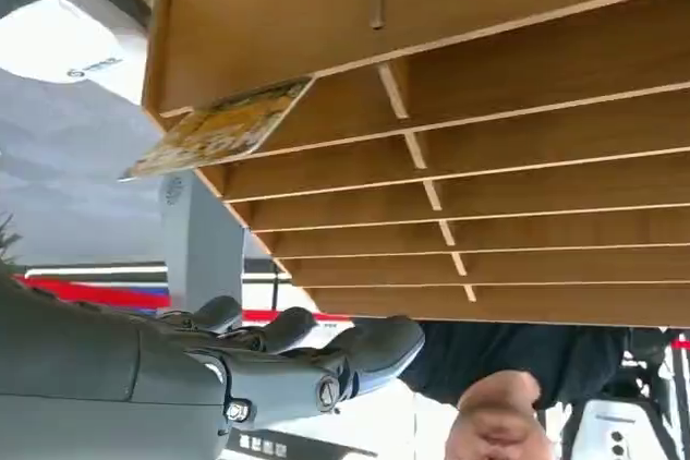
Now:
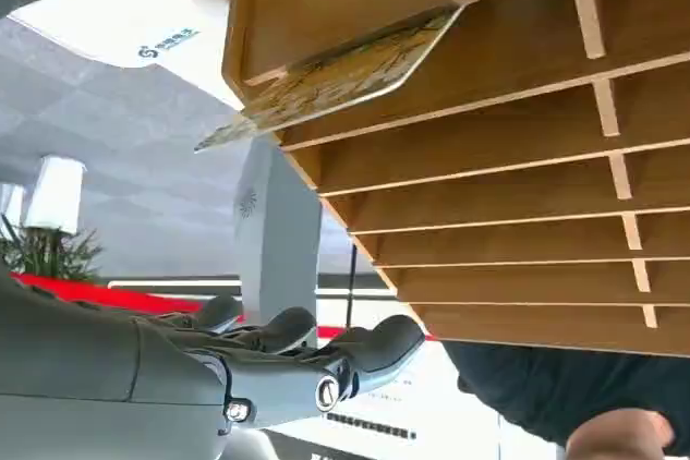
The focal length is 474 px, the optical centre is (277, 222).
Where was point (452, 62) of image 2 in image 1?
[316, 109]
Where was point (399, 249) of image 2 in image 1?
[289, 244]
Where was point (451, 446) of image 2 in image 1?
[371, 418]
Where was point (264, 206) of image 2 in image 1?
[189, 193]
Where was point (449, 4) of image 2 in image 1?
[305, 77]
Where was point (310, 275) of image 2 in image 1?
[236, 261]
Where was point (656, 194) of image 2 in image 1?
[458, 207]
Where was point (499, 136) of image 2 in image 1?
[353, 163]
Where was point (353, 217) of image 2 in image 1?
[251, 218]
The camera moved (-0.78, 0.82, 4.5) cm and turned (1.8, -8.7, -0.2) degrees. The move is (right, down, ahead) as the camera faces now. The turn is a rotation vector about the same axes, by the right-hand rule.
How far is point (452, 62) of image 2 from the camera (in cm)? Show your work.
Match in image 1: (316, 109)
Lens distortion: small
Corrected for the turn = (316, 109) rotated by (-1.8, 8.7, 0.2) degrees = (390, 122)
Disparity in x = 390 - 452 = -62 px
Pixels from centre = 390 - 277 = 113 px
Depth = (focal length × move right - pixels from centre × move ahead) / disparity = (474 × (-0.78) - 113 × 4.5) / (-62) = (-369.72 - 508.5) / (-62) = -878.22 / (-62) = 14.2 cm
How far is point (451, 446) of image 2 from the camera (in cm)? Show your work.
Match in image 1: (371, 418)
Lens distortion: small
Corrected for the turn = (371, 418) rotated by (-1.8, 8.7, 0.2) degrees = (450, 445)
Disparity in x = 450 - 451 = -1 px, too small to triangulate
Depth ≈ 457.0 cm
